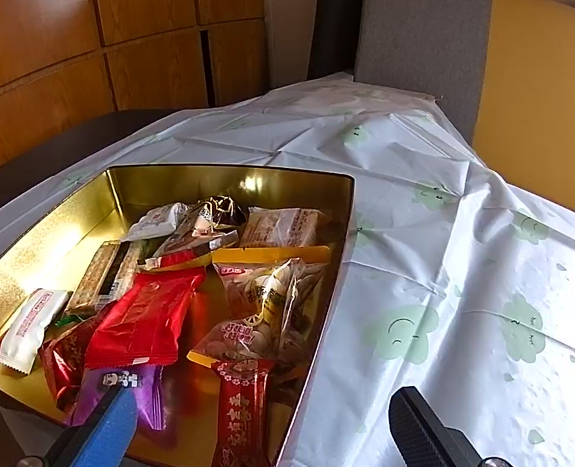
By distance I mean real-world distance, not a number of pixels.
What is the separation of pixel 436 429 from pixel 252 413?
113 millimetres

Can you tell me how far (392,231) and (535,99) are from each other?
76.1 cm

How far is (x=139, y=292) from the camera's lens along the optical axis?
0.251 m

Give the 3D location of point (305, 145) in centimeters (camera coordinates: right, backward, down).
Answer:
(2.6, -49.9, -12.0)

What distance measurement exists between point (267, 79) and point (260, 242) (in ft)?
4.495

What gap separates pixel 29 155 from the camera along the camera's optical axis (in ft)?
2.138

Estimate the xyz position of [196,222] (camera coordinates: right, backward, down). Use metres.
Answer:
(-0.072, -0.291, -0.010)

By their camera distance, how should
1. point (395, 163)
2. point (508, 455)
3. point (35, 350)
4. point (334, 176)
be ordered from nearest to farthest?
point (508, 455)
point (35, 350)
point (334, 176)
point (395, 163)

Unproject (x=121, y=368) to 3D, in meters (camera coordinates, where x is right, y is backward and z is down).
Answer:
(-0.090, -0.178, 0.071)

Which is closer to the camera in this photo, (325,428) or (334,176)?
(325,428)

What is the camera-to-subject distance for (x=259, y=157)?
0.480m

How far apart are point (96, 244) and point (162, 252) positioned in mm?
109

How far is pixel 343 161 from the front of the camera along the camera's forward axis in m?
0.460

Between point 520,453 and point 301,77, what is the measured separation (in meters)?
1.492

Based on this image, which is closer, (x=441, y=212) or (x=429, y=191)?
(x=441, y=212)

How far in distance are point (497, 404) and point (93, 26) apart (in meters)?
1.080

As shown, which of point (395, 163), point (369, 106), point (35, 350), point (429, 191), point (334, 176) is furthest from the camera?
point (369, 106)

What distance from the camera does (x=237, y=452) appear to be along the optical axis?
15.6cm

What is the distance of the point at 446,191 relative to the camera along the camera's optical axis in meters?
0.399

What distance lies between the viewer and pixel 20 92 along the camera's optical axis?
65.9 centimetres

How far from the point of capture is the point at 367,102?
0.731m

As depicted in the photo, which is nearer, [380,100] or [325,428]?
[325,428]

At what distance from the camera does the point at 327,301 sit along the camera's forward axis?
19.7 centimetres
